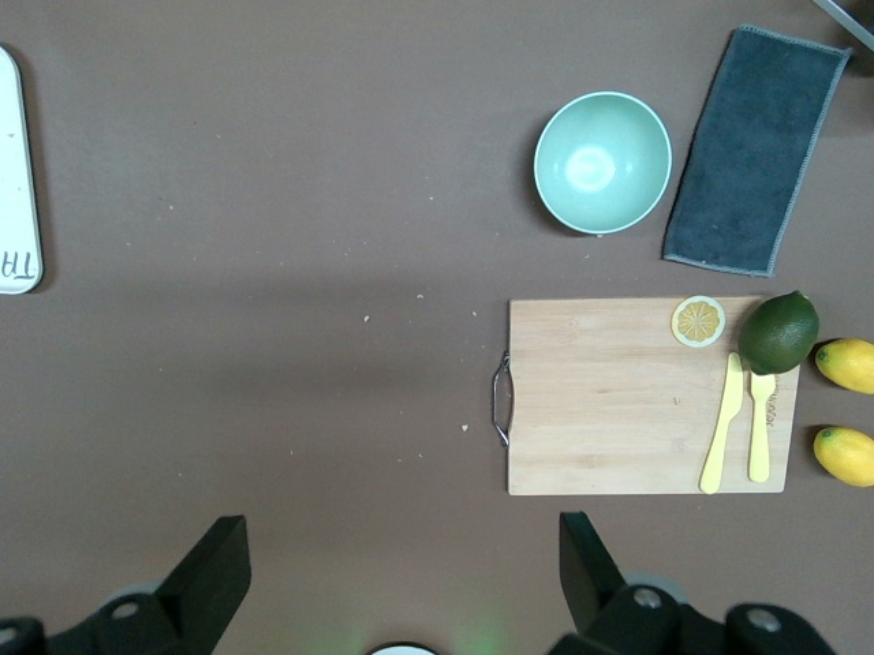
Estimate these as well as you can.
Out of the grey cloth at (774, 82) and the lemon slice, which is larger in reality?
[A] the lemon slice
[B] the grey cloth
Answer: B
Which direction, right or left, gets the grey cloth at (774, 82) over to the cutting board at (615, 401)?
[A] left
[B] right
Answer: A
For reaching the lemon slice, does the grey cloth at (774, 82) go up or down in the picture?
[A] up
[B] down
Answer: B
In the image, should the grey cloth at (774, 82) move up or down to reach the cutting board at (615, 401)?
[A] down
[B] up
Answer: A
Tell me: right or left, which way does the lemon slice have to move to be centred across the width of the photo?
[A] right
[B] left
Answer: B
